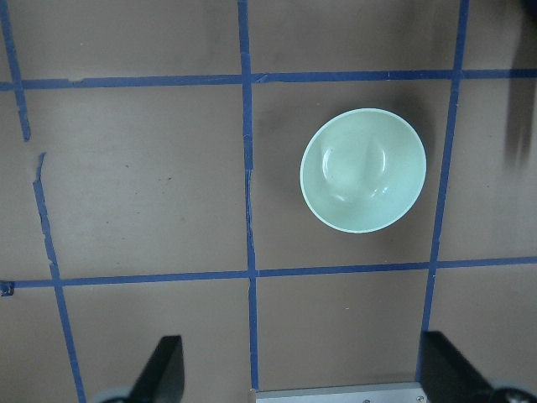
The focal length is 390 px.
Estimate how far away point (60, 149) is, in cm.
44.4
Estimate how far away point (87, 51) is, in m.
0.41
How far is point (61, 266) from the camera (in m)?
0.49
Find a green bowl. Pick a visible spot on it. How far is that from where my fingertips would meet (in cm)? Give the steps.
Where the fingertips would meet: pixel (298, 342), depth ≈ 16.0 cm
Green bowl: pixel (362, 167), depth ≈ 46.4 cm
Ahead = object depth - fingertip depth = 46.4 - 16.0 = 30.4 cm
Right of the fingertips ≈ 9.8 cm
Down from the fingertips ≈ -9.8 cm
Distance = √(ahead² + right² + down²) = √(30.4² + 9.8² + (-9.8)²) = 33.4 cm
